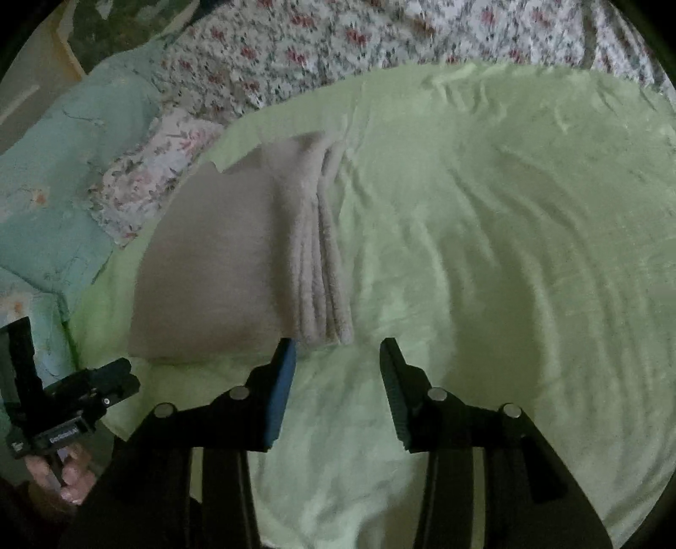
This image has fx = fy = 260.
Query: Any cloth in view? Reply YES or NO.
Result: YES
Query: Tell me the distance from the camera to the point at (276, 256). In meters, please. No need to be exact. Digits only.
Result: 0.18
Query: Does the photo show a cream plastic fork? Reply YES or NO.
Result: NO
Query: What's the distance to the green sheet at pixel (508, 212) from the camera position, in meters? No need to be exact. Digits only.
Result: 0.17
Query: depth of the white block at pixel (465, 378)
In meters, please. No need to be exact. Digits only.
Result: no white block in this image
